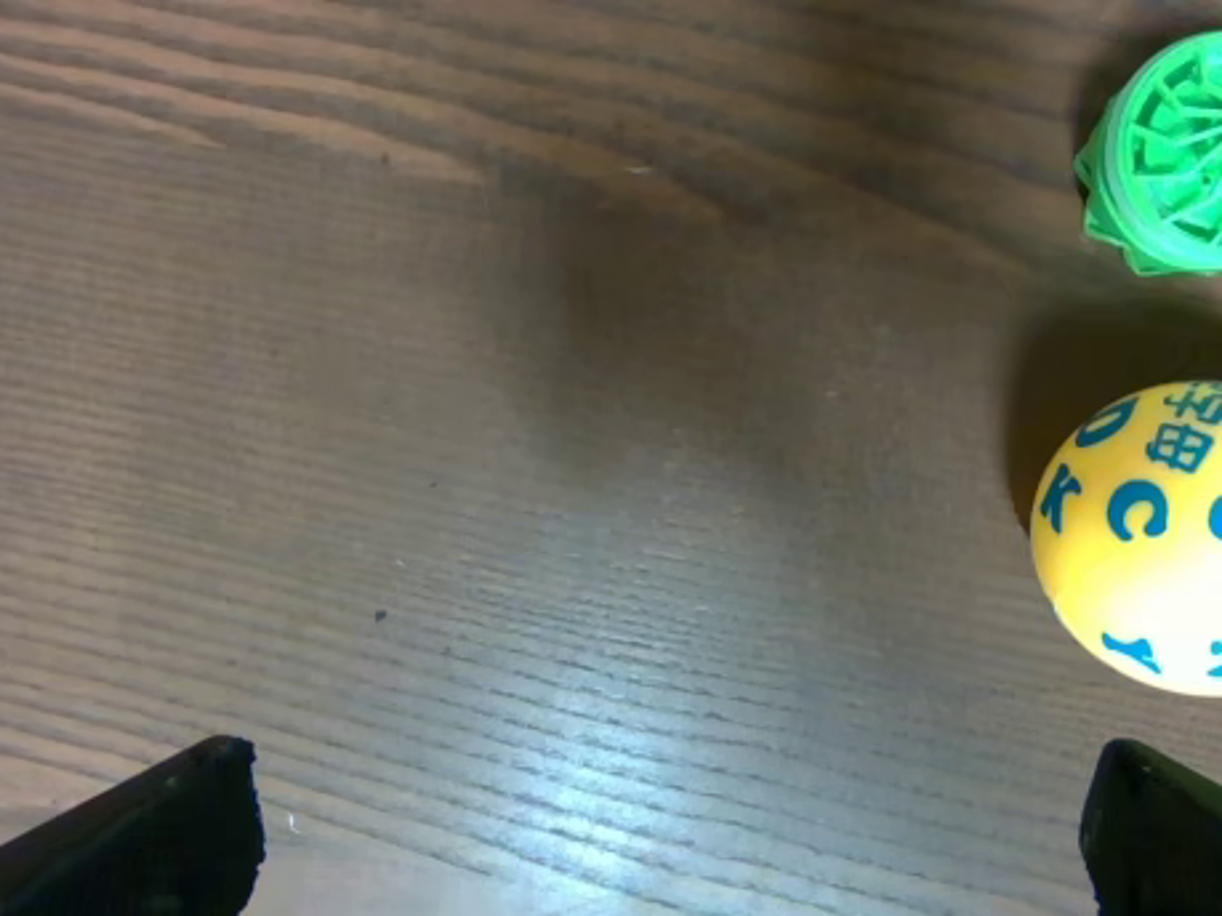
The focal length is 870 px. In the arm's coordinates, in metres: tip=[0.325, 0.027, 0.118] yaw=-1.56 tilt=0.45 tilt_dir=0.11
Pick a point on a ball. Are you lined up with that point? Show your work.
Ball: pixel (1212, 507)
Where the gripper would land: (677, 607)
Gap right in the picture ≈ 0.099 m
Gap up in the picture ≈ 0.030 m
Picture right, in the arm's axes = (cos(yaw), sin(yaw)) = (cos(-1.56), sin(-1.56)) = (0.011, -1.000)
Picture up, in the arm's axes = (-sin(yaw), cos(yaw)) = (1.000, 0.011)
Move = gap right × picture right + gap up × picture up = 0.099 × (0.011, -1.000) + 0.030 × (1.000, 0.011) = (0.031, -0.099) m
New position = tip + move = (0.325, 0.027) + (0.031, -0.099) = (0.356, -0.072) m
Distance to move = √(0.031² + (-0.099)²) = 0.104 m
Lined up (within 0.02 m)? 0.104 ≥ 0.02, so no
